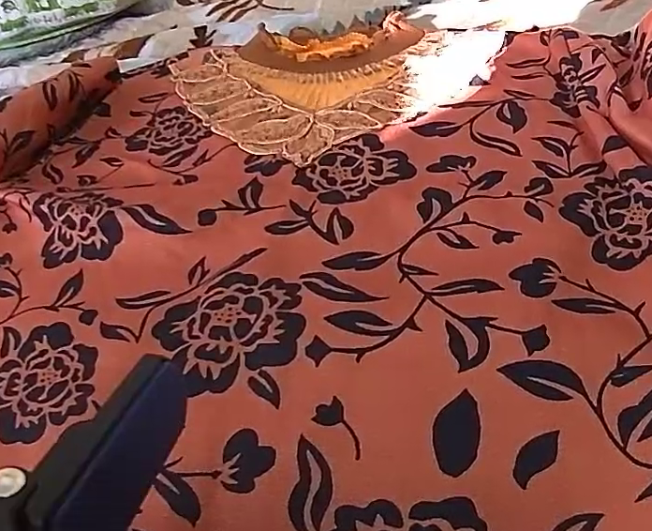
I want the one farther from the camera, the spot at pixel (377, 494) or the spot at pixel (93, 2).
The spot at pixel (93, 2) is more distant.
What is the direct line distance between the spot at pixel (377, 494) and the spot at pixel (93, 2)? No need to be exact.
Around 0.64 metres.
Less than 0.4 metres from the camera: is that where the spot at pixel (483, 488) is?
yep
